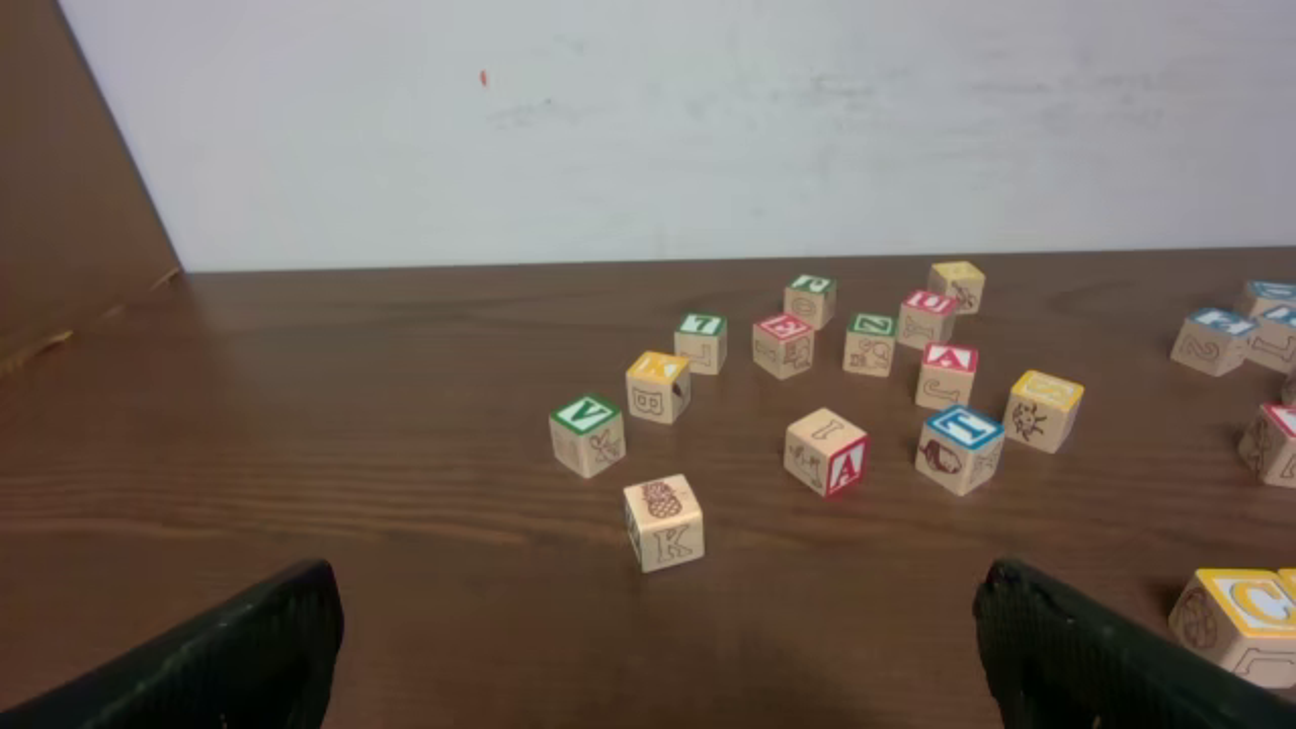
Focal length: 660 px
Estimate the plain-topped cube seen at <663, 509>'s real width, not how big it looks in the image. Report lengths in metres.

That'd be about 0.034m.

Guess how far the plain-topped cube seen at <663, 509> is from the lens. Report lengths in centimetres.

Roughly 29.9cm.

